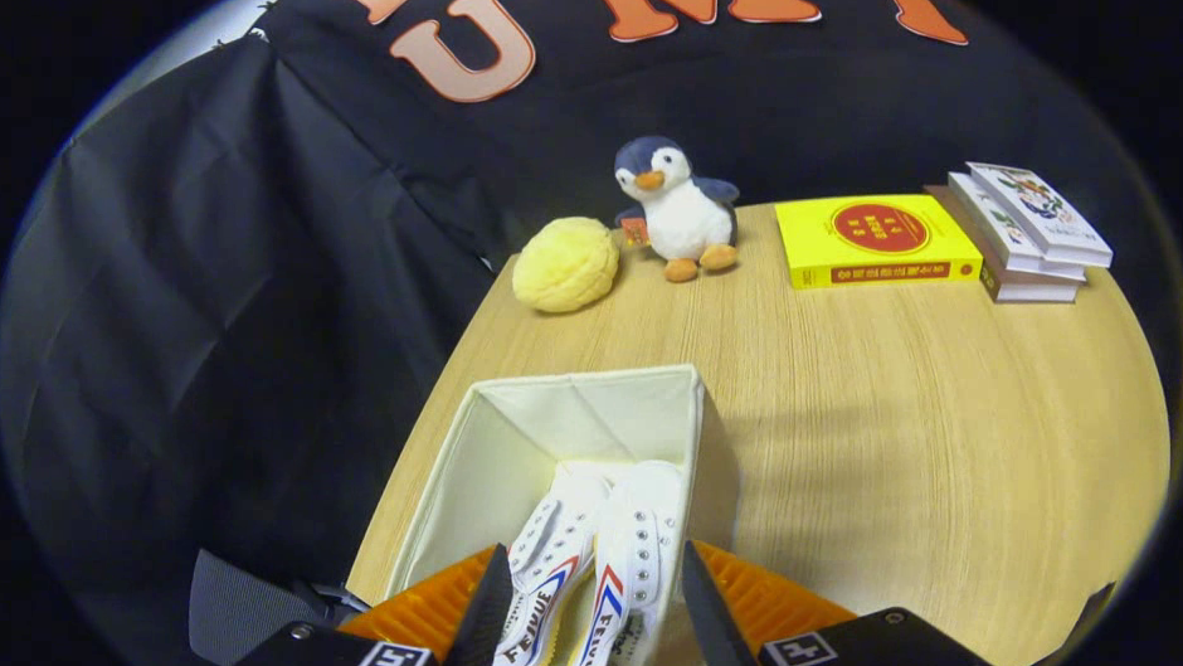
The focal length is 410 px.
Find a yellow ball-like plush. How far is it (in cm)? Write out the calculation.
Location: (565, 265)
Opposite edges: (514, 265), (618, 265)
Size in pixels = 618 − 514 = 104 px
Actual size ≈ 15.2 cm
Depth = focal length × actual size / size in pixels = 410 × 15.2 / 104 = 59.9 cm
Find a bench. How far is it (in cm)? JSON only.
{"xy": [902, 457], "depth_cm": 28.2}
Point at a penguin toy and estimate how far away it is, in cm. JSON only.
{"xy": [677, 210], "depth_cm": 49.8}
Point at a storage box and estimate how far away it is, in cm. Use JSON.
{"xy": [475, 470], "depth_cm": 32.0}
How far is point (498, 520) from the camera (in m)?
0.336
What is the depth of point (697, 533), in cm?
21.1
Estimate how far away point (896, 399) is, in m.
0.317
